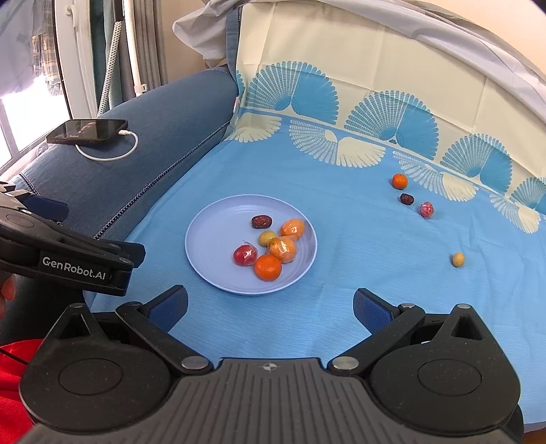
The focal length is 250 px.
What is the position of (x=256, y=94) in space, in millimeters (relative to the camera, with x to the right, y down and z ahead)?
(-47, -397, 670)

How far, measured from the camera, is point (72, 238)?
11.4 cm

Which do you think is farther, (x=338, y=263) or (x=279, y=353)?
(x=338, y=263)

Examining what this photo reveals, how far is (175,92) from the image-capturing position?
51.7 cm

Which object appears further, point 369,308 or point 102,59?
point 102,59

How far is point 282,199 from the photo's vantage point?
1.649 ft

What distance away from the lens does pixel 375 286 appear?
363 mm

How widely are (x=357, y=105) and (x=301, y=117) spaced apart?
0.17 m

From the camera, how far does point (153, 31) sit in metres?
0.74

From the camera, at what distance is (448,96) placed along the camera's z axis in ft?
1.67

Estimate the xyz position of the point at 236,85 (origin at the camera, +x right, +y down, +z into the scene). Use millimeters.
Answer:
(-105, -433, 670)

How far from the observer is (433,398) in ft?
0.13

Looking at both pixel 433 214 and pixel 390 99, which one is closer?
pixel 433 214

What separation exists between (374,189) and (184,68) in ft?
3.11

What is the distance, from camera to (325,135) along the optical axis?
2.226ft

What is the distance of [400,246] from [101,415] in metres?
0.47

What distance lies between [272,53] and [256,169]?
1.210 feet

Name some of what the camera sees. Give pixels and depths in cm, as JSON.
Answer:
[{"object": "red wrapped fruit", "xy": [244, 254], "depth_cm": 36.5}, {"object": "pale blue plate", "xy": [212, 246], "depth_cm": 39.6}, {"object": "pink wrapped fruit", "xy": [426, 209], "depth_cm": 46.7}, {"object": "phone", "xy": [87, 130], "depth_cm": 33.2}, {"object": "dark date", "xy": [406, 199], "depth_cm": 49.8}, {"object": "small yellow fruit", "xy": [458, 260], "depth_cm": 38.1}]
